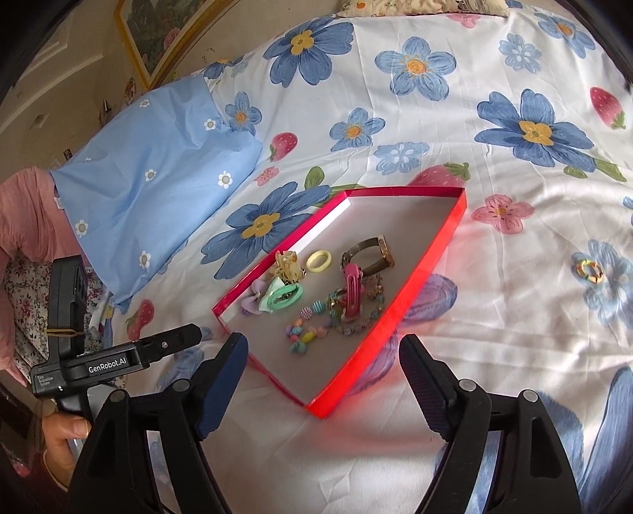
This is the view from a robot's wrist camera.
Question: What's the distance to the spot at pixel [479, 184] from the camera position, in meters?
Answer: 0.275

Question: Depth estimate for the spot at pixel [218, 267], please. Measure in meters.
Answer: 0.414

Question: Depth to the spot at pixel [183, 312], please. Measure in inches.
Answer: 13.4

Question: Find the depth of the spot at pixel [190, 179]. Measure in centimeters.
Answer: 58.5

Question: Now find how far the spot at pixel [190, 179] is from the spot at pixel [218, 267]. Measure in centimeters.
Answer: 35.6

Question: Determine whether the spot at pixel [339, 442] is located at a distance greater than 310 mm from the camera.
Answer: nope

